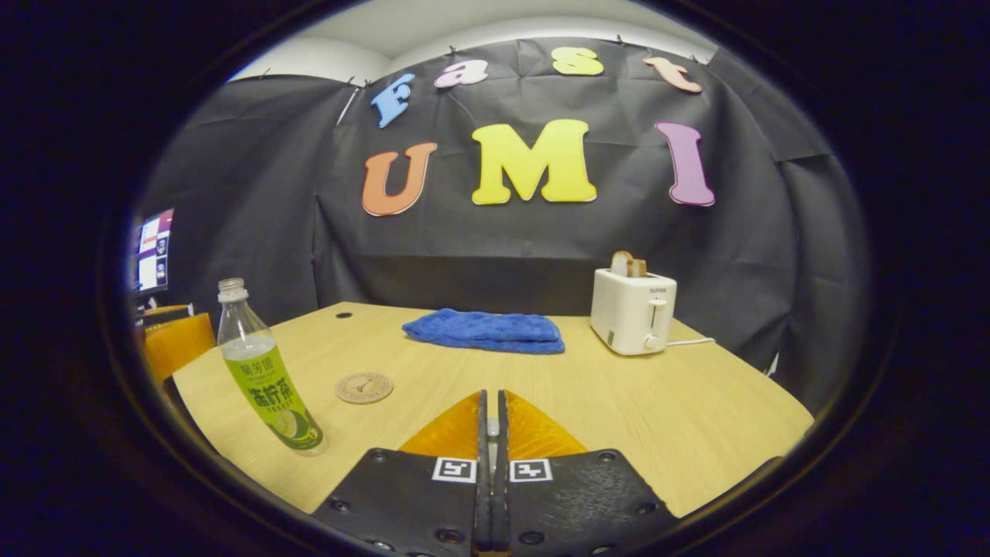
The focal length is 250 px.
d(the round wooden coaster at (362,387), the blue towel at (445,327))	0.272 m.
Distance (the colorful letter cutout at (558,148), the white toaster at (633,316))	0.544 m.
